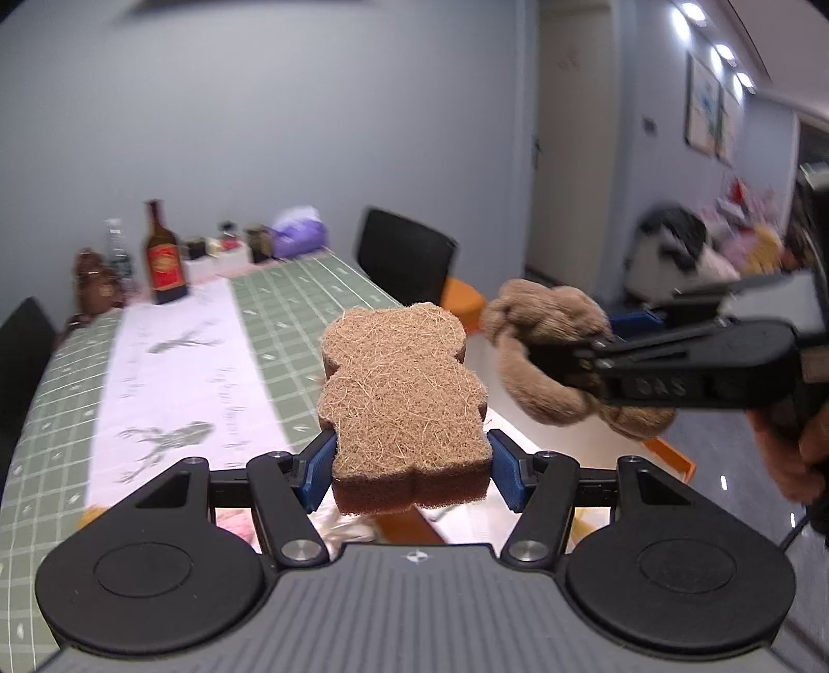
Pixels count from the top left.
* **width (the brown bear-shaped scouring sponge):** 6.8 centimetres.
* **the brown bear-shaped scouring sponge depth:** 15.5 centimetres.
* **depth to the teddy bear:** 21.2 centimetres.
